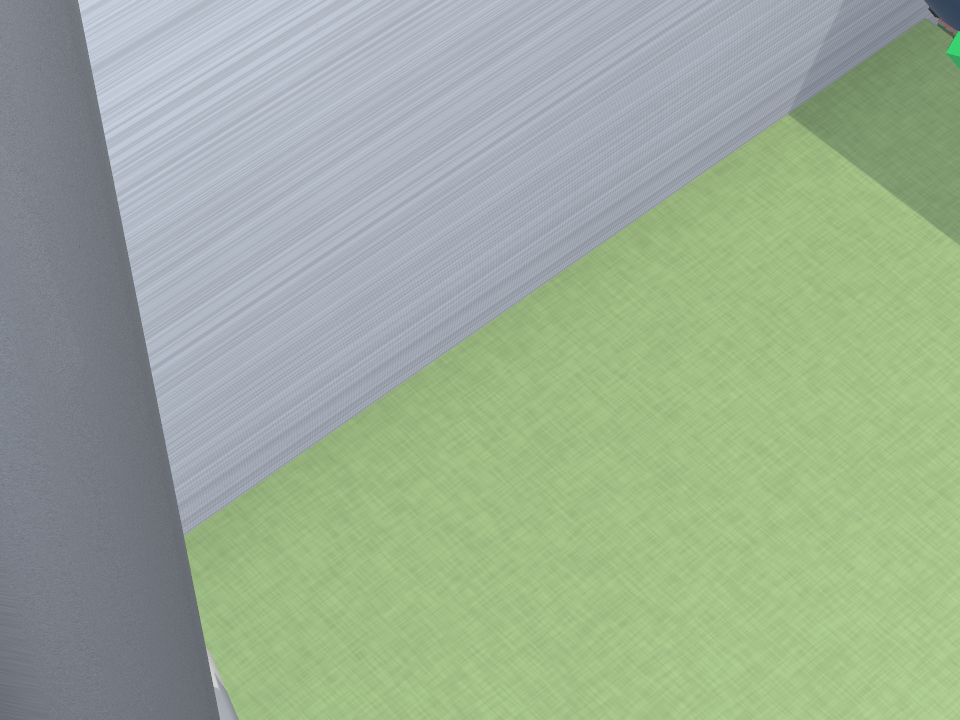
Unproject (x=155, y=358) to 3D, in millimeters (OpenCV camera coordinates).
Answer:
(-129, -1, 1026)

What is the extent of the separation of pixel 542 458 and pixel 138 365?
20.19 inches

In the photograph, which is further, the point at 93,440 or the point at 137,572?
the point at 137,572

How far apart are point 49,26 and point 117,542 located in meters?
0.180

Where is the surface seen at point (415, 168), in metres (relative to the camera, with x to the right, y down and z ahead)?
(-0.027, -0.080, 1.073)

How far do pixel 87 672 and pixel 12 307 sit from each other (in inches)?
6.33

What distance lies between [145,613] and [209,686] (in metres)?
0.092

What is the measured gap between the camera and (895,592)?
1.111 m

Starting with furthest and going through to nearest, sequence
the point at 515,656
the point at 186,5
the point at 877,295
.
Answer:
1. the point at 877,295
2. the point at 515,656
3. the point at 186,5

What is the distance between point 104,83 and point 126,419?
0.271 meters

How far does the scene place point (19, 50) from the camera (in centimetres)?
53.7

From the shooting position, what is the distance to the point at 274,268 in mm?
1046

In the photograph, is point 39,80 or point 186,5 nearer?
point 39,80

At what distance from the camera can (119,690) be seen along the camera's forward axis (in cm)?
73.1

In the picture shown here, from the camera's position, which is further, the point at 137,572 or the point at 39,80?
the point at 137,572

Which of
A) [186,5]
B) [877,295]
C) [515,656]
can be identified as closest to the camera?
[186,5]

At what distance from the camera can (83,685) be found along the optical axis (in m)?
0.721

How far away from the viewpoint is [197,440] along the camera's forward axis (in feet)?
3.564

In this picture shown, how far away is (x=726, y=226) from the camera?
4.059 feet

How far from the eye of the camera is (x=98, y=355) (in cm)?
62.6

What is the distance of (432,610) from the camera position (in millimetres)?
1104

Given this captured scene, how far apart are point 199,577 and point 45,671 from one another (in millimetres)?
403

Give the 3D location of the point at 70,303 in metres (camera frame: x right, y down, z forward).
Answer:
(-0.096, -0.013, 0.603)
